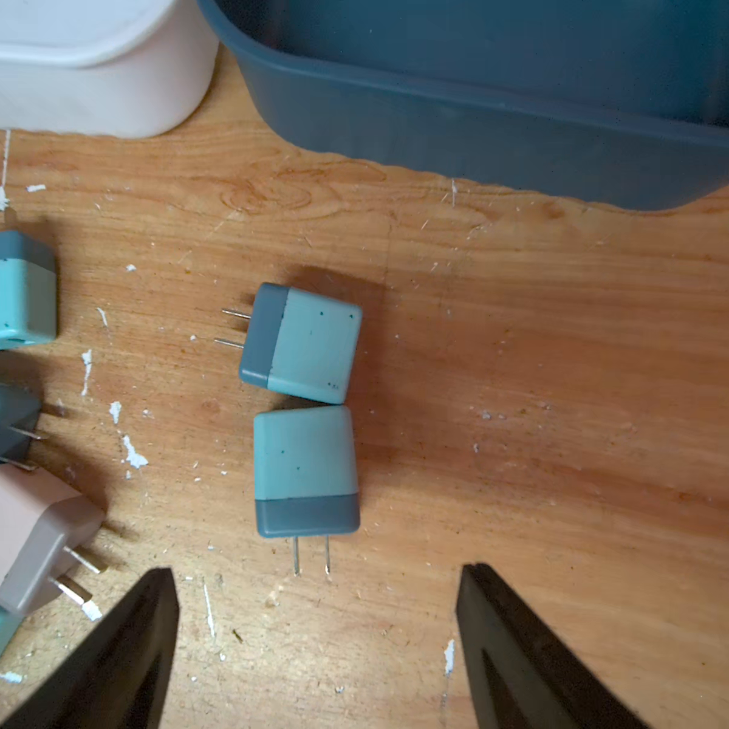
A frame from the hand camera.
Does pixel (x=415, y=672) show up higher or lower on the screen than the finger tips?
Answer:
Pixel (x=415, y=672) is lower in the picture.
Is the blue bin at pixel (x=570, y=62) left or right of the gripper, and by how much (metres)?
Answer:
Something like 0.123 metres right.
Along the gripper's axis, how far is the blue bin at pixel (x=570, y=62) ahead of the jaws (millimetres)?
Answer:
Approx. 177 millimetres.
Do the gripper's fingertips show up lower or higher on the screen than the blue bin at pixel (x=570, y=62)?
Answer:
The gripper's fingertips are lower in the image.
